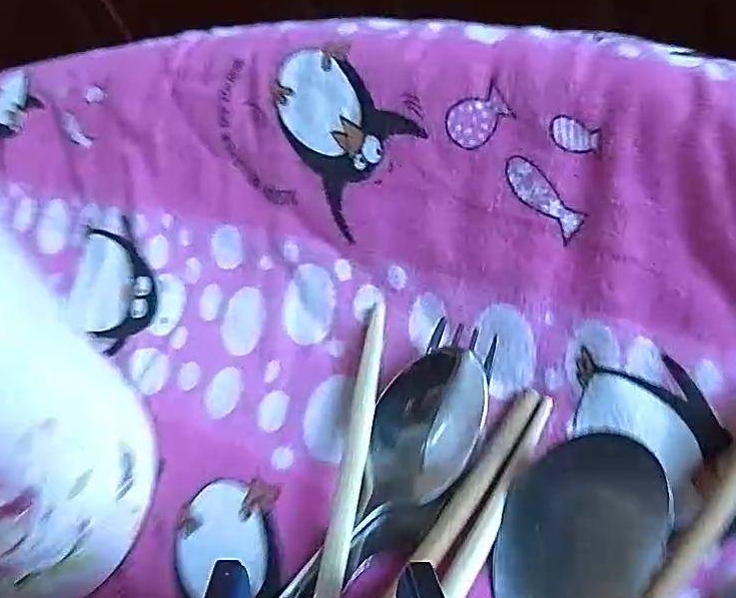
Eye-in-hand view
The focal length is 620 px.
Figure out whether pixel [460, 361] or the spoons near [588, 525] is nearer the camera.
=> the spoons near [588, 525]
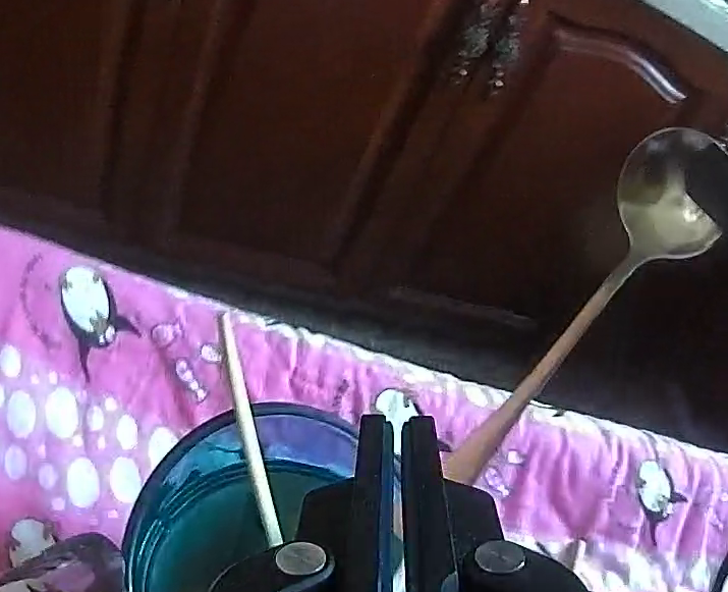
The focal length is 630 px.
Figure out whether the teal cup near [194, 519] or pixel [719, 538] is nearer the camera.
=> the teal cup near [194, 519]
